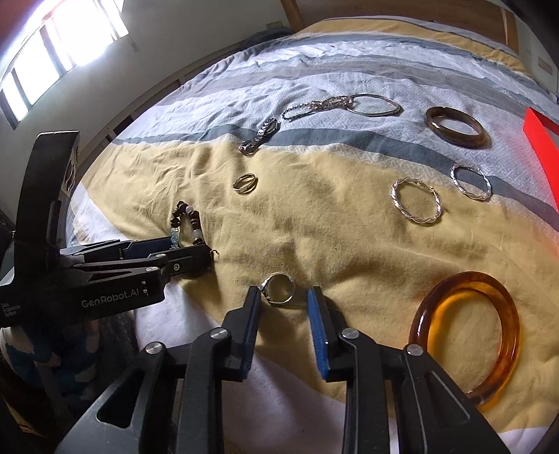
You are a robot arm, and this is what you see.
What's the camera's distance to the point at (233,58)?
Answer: 0.748 m
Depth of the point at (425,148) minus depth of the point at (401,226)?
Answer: 0.026 m
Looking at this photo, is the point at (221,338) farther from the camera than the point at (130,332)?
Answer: no
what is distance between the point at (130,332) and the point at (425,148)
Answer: 0.281 m
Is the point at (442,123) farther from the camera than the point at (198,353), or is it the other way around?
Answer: the point at (442,123)
